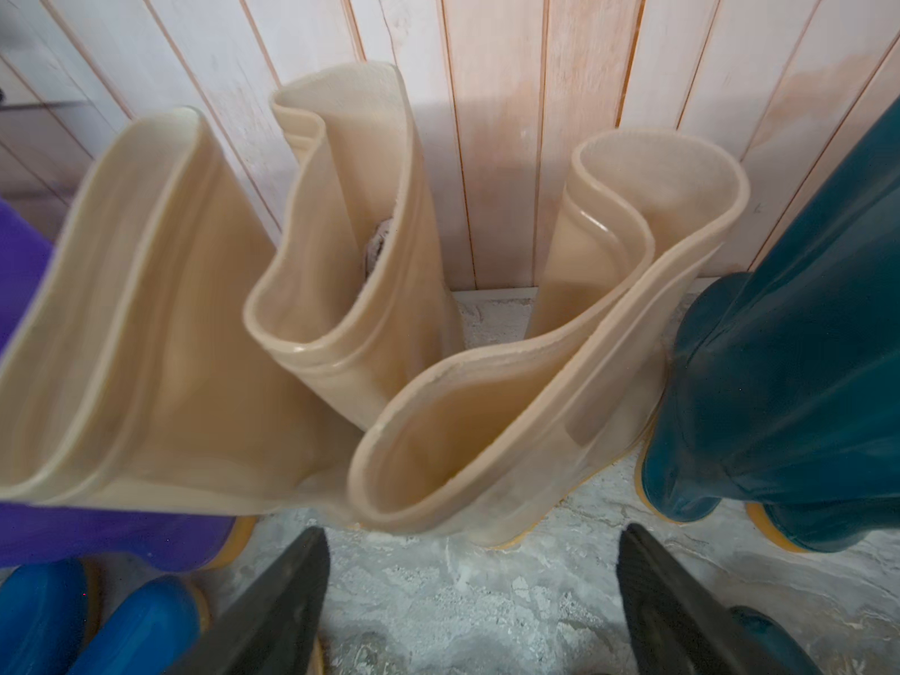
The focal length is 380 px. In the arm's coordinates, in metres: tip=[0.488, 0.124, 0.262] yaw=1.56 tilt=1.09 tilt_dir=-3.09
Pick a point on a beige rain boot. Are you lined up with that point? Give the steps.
Beige rain boot: at (139, 409)
Spot straight below the gripper: (514, 600)
Offset right in the picture ≈ -0.102 m
Offset up in the picture ≈ 0.034 m
Picture right, in the arm's axes = (cos(yaw), sin(yaw)) = (cos(1.56), sin(1.56)) = (0.011, 1.000)
Picture up, in the arm's axes = (-sin(yaw), cos(yaw)) = (-1.000, 0.011)
Move = offset right · picture right + offset up · picture up = -0.102 · (0.011, 1.000) + 0.034 · (-1.000, 0.011) = (-0.035, -0.102) m
Goal = tip + move = (0.488, 0.124) + (-0.035, -0.102) = (0.453, 0.022) m
Length of the move = √((-0.035)² + (-0.102)²) = 0.108 m
Lined up (within 0.02 m)? 0.108 ≥ 0.02, so no
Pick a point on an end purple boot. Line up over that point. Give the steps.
End purple boot: at (188, 542)
Spot straight below the gripper: (514, 600)
Offset right in the picture ≈ -0.234 m
Offset up in the picture ≈ 0.029 m
Picture right, in the arm's axes = (cos(yaw), sin(yaw)) = (cos(1.56), sin(1.56)) = (0.011, 1.000)
Picture up, in the arm's axes = (-sin(yaw), cos(yaw)) = (-1.000, 0.011)
Move = offset right · picture right + offset up · picture up = -0.234 · (0.011, 1.000) + 0.029 · (-1.000, 0.011) = (-0.032, -0.234) m
Goal = tip + move = (0.488, 0.124) + (-0.032, -0.234) = (0.456, -0.110) m
Length of the move = √((-0.032)² + (-0.234)²) = 0.236 m
Lined up already (within 0.02 m)? 0.236 ≥ 0.02, so no
